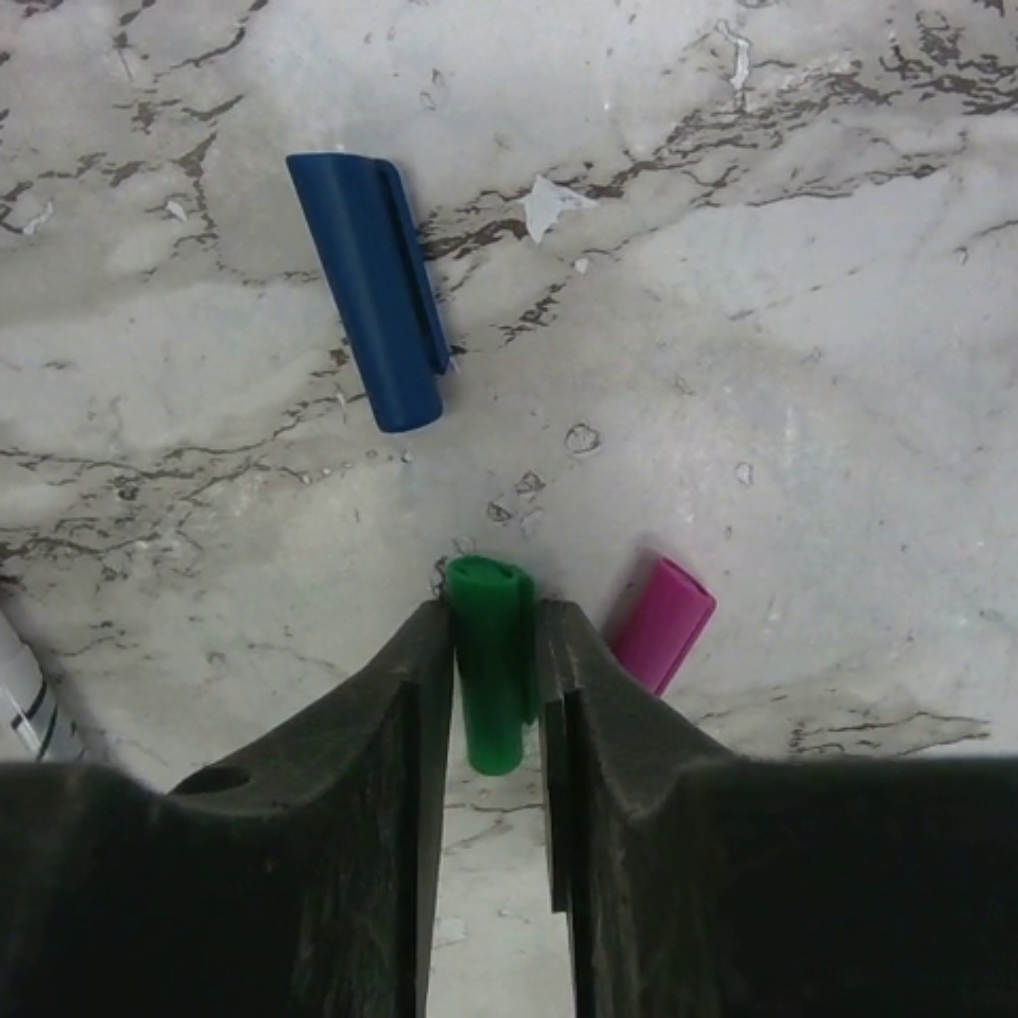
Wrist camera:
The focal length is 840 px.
(1) After a horizontal flip of the picture, would the green cap at (490, 594) sit further to the left or right than the magenta cap at (669, 616)?
Solution: Right
(2) Cropping steadily from the right border, which object starts losing pixels first: the pen at (5, 669) or the magenta cap at (669, 616)?
Solution: The magenta cap
(3) From the camera's view, to catch the green cap at (490, 594) before it topples sideways into the pen at (5, 669), put the support on its right or left side?
Solution: Left
